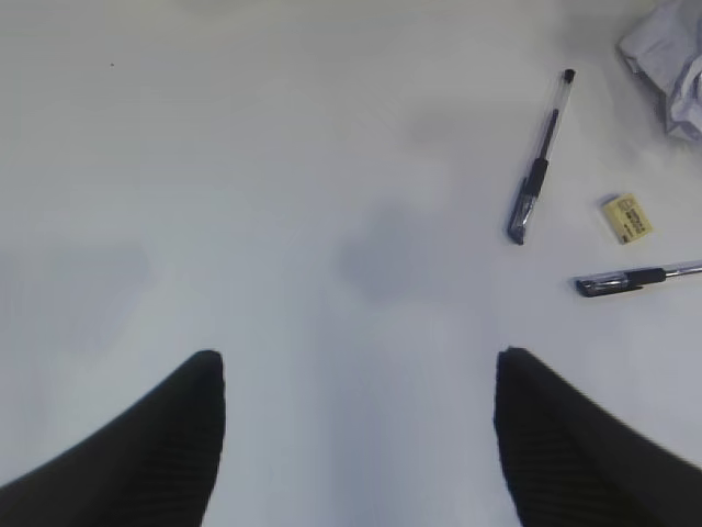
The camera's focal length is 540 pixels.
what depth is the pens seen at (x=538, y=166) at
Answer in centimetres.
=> 39.3 centimetres.
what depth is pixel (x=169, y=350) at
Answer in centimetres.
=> 32.7 centimetres.
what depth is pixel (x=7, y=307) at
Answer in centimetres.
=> 31.8 centimetres.
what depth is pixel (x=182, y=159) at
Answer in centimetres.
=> 35.7 centimetres.
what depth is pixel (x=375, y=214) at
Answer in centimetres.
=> 37.1 centimetres.
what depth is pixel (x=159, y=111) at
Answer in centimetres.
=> 36.3 centimetres.
